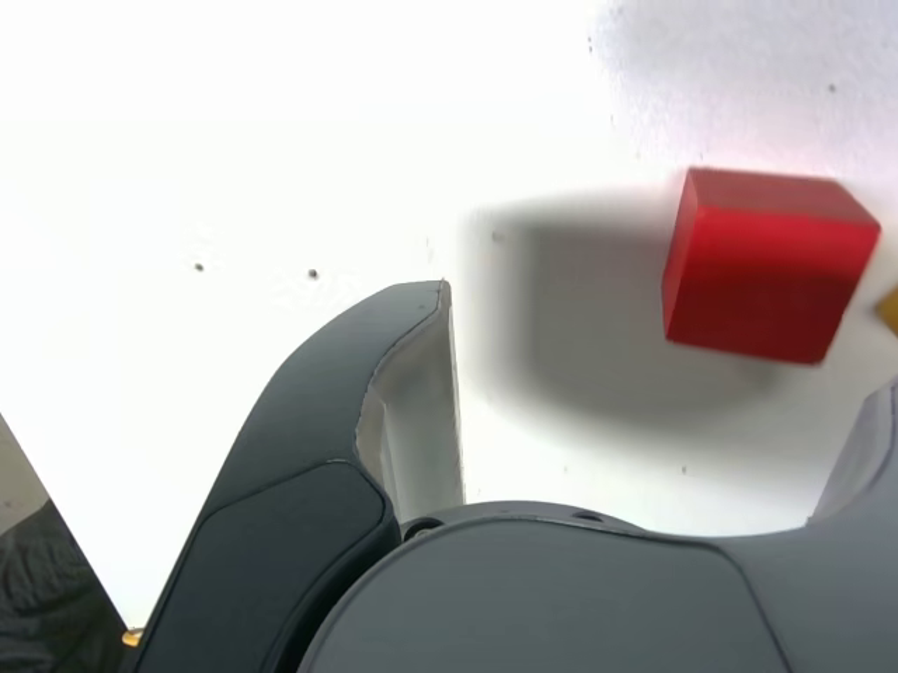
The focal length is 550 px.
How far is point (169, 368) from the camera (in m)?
0.284
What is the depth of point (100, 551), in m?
0.419
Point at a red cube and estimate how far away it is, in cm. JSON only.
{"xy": [765, 265], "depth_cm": 13.2}
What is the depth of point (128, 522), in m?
0.382
